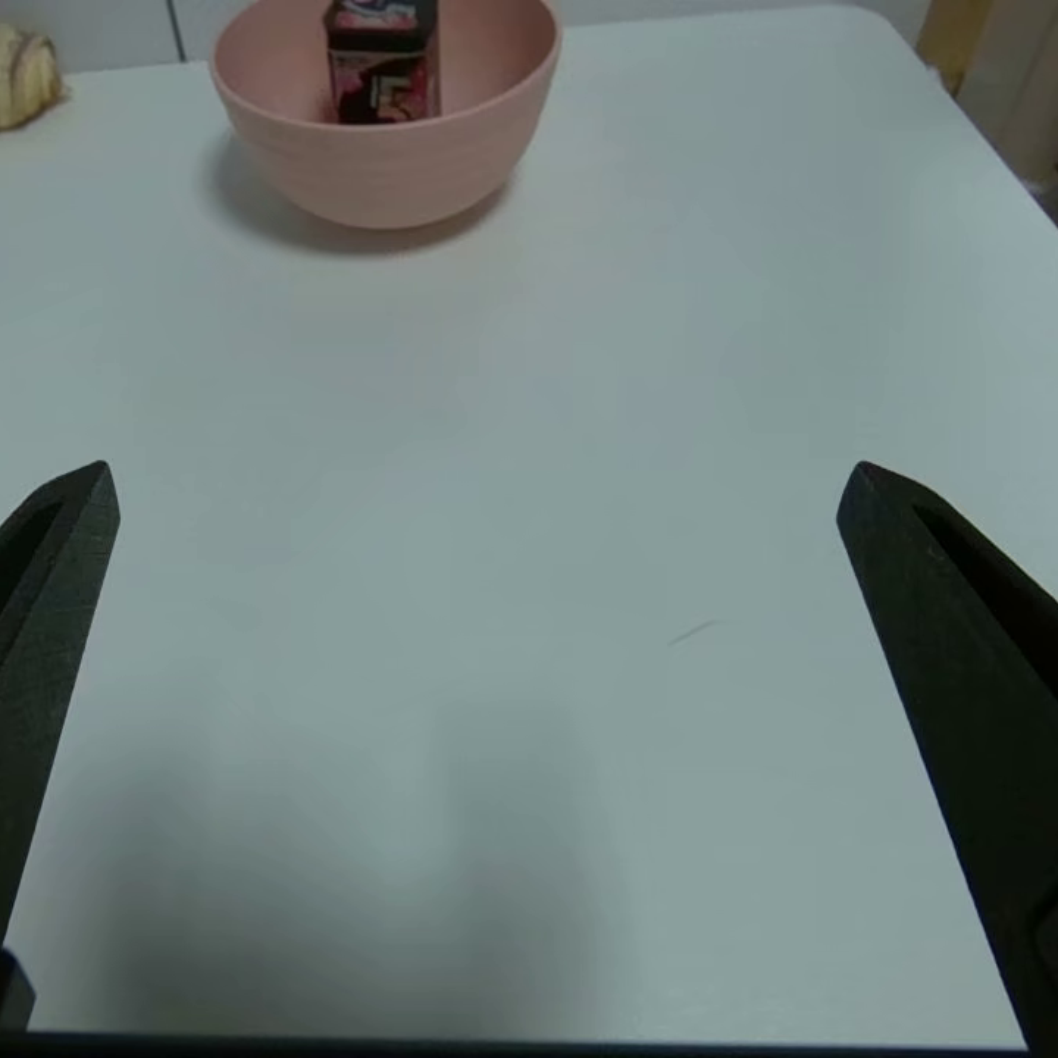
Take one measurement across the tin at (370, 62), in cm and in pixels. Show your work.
True span ~ 4.6 cm
Edge pixels: (328, 62), (438, 62)
Span in pixels = 438 - 328 = 110 px
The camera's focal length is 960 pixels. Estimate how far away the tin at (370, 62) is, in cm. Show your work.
Distance = focal length * true span / span in pixels = 960 * 4.6 / 110 = 40.1 cm
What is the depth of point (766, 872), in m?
0.25
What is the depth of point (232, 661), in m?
0.30
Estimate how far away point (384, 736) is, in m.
0.28
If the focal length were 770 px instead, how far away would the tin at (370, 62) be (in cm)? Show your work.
Distance = focal length * true span / span in pixels = 770 * 4.6 / 110 = 32.2 cm
